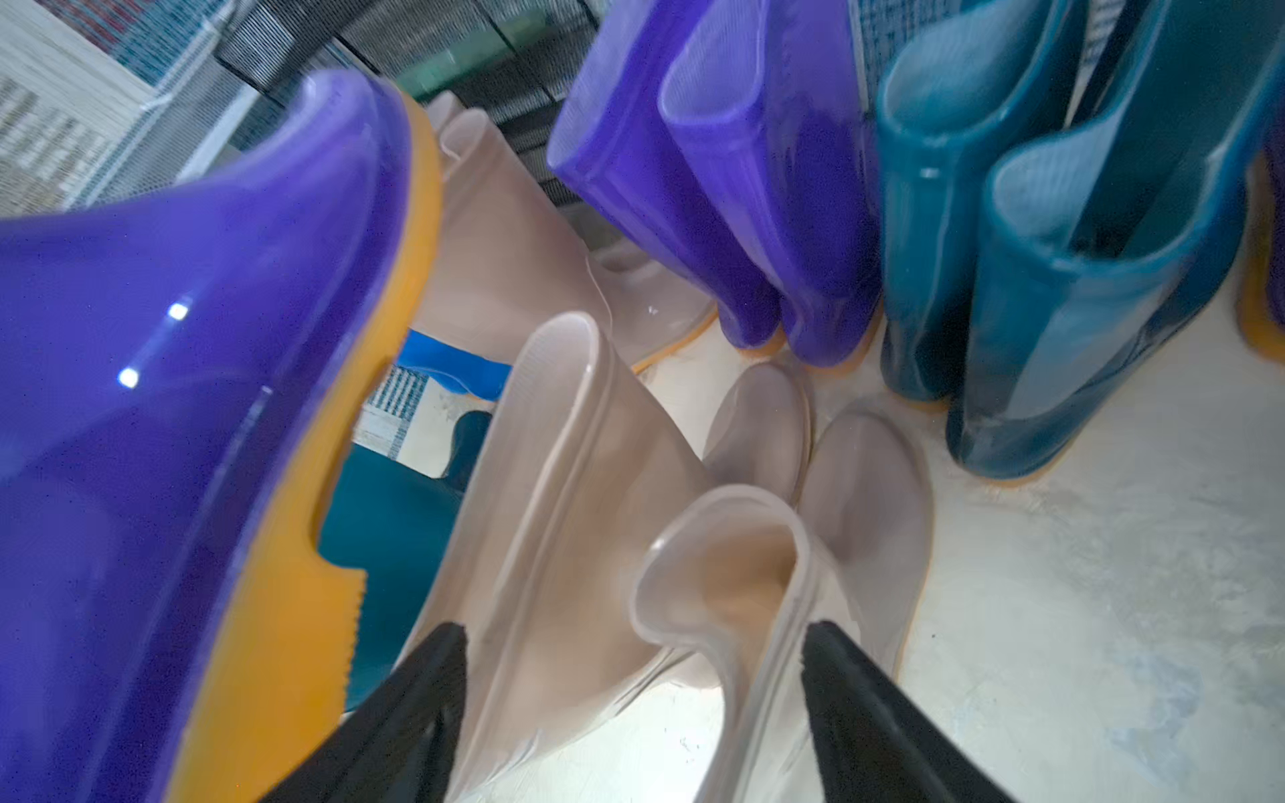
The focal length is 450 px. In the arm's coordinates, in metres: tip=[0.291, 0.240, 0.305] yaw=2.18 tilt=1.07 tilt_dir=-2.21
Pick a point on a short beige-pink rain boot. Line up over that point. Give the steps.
Short beige-pink rain boot: pixel (586, 472)
Spot straight below the gripper: (847, 671)
Gap right in the picture ≈ -0.046 m
Gap up in the picture ≈ 0.060 m
Picture right, in the arm's axes = (cos(yaw), sin(yaw)) = (cos(2.18), sin(2.18)) = (-0.572, 0.820)
Picture up, in the arm's axes = (-sin(yaw), cos(yaw)) = (-0.820, -0.572)
Move = gap right * picture right + gap up * picture up = -0.046 * (-0.572, 0.820) + 0.060 * (-0.820, -0.572) = (-0.023, -0.072) m
New position = tip + move = (0.291, 0.240) + (-0.023, -0.072) = (0.268, 0.168) m
Distance to move = sqrt((-0.023)^2 + (-0.072)^2) = 0.076 m
Lined up before the move (within 0.02 m)? 0.076 >= 0.02, so no
